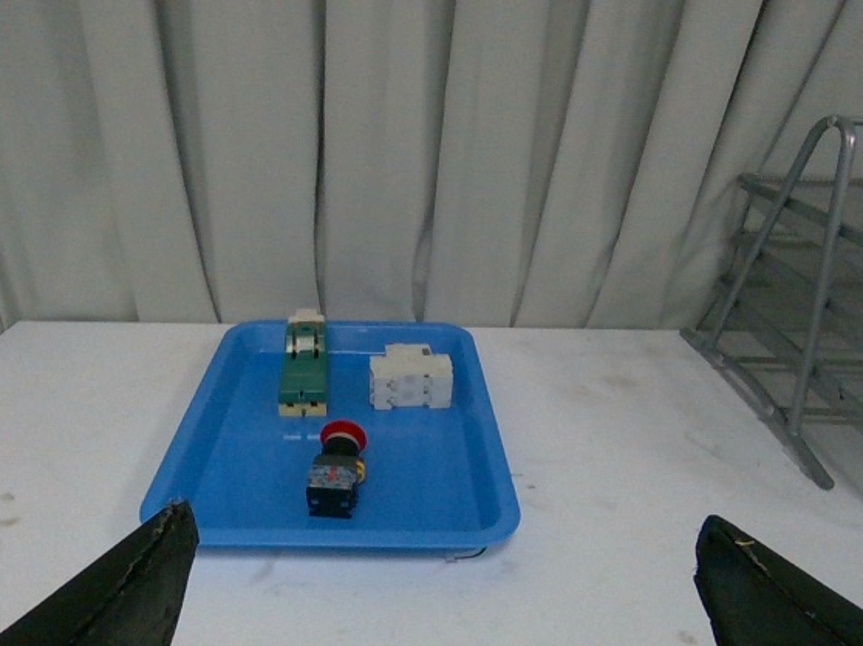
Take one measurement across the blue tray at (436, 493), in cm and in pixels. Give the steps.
True size ≈ 26.4 cm
Edges: (177, 432), (498, 439)
Size in the image = √((498 - 177)² + (439 - 432)²) = 321 px
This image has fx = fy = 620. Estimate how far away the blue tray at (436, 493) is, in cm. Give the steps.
Distance = focal length · true size / size in the image = 620 · 26.4 / 321 = 51.0 cm
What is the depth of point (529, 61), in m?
0.571
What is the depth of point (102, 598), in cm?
7.5
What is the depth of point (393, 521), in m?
0.475
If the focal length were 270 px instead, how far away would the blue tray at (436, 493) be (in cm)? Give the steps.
Distance = focal length · true size / size in the image = 270 · 26.4 / 321 = 22.2 cm
